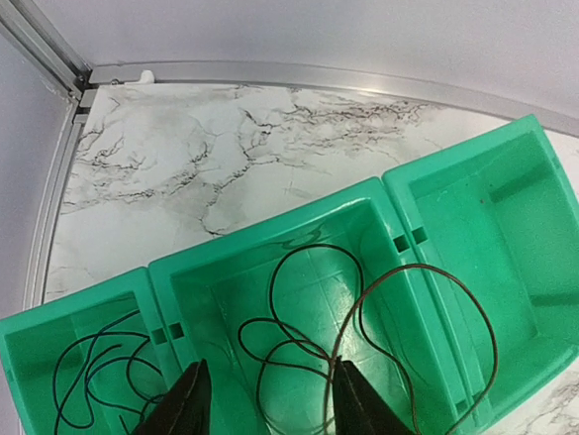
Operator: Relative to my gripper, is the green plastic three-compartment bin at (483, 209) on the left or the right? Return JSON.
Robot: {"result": "right"}
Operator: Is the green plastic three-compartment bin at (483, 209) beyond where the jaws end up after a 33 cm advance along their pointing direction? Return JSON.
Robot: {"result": false}
